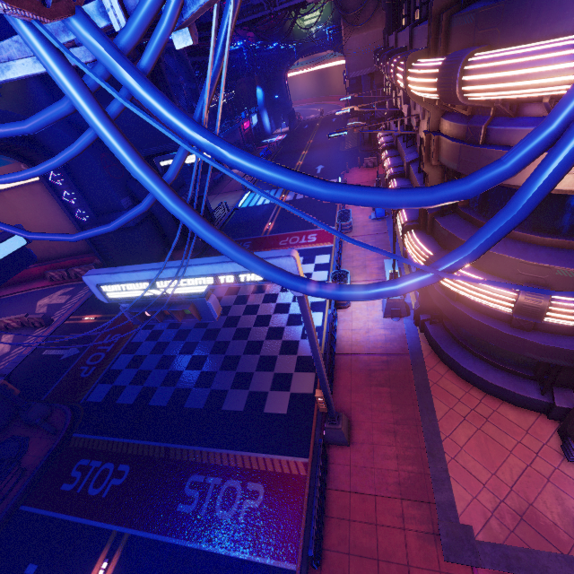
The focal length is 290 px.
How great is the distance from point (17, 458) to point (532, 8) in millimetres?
20262

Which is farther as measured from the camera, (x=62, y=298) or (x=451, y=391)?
(x=62, y=298)

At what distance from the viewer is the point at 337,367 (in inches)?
465

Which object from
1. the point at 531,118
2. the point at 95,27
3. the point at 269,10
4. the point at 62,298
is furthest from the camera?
the point at 269,10

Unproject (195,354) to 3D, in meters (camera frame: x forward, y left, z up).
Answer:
(14.51, 4.60, -3.42)

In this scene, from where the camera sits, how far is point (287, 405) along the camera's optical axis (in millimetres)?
11180

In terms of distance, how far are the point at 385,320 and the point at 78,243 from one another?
26.0 metres

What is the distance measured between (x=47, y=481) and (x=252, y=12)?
117 feet

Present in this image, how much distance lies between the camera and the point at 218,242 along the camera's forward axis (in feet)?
10.4

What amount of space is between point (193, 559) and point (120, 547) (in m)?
2.51

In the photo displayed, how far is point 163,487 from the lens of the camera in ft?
32.3

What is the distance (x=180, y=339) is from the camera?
1570cm

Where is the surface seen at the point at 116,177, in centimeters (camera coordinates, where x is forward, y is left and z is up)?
(2073, 1234, 794)

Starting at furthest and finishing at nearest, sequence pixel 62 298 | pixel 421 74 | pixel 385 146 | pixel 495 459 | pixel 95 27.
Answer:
pixel 62 298
pixel 385 146
pixel 495 459
pixel 421 74
pixel 95 27

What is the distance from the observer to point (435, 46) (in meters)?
6.82

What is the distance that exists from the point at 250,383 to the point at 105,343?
1022 cm

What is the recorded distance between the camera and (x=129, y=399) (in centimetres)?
1322

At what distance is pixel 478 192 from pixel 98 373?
17.9 metres

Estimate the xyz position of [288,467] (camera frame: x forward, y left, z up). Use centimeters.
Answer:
(945, -4, -595)

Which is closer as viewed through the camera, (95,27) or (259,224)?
(95,27)

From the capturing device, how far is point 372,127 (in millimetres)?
34531

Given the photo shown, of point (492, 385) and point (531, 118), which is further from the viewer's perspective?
point (492, 385)

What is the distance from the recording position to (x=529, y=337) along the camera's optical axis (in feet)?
25.0
